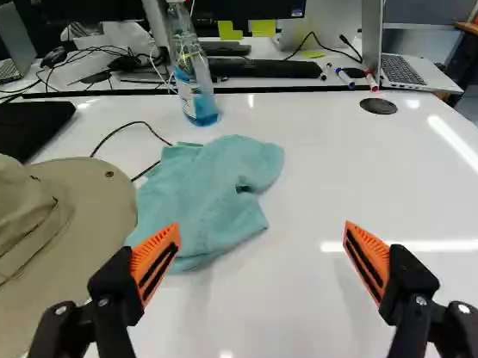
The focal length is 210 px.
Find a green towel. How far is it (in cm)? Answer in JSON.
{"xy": [213, 194], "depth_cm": 26.9}
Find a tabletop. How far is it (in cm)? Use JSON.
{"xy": [328, 184], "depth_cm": 33.3}
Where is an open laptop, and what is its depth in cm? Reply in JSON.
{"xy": [411, 70], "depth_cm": 65.9}
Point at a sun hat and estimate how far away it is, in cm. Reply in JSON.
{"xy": [80, 226], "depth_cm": 25.7}
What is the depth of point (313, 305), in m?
0.21
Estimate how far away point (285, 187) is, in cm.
32.8
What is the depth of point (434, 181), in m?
0.34
